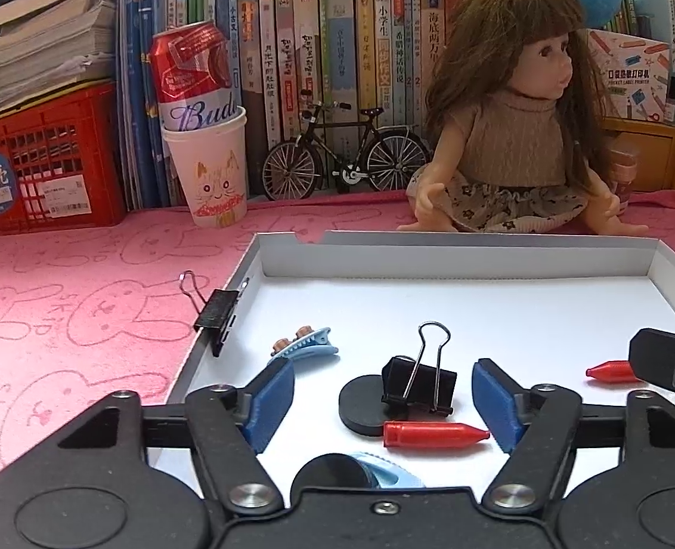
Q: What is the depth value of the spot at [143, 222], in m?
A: 0.425 m.
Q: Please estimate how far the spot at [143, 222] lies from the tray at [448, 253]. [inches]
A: 12.1 in.
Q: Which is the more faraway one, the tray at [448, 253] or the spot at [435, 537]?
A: The tray at [448, 253].
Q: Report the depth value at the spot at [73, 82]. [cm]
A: 33.6 cm.
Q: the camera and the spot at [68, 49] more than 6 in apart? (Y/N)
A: Y.
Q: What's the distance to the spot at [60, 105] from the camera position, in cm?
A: 35.7 cm.
